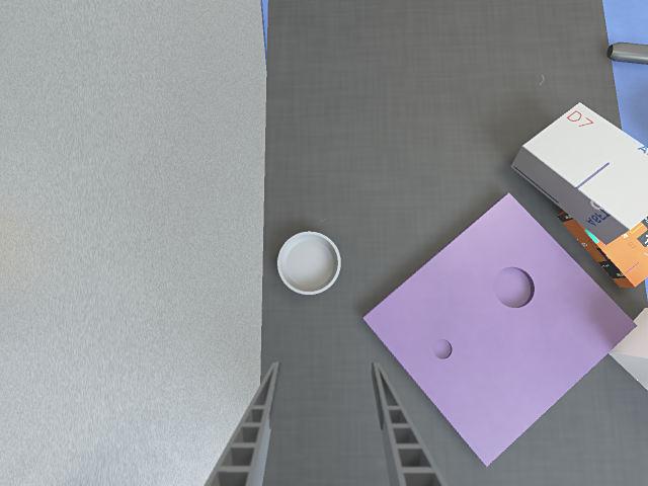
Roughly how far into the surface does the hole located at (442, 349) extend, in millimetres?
approximately 3 mm

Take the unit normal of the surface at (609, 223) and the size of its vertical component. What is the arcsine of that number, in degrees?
approximately 0 degrees

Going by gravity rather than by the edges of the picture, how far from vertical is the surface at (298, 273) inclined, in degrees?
approximately 90 degrees

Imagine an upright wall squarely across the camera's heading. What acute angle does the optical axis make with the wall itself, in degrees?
approximately 9 degrees

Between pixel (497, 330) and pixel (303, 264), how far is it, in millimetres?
approximately 164 mm

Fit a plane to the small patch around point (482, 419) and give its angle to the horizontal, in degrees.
approximately 0 degrees

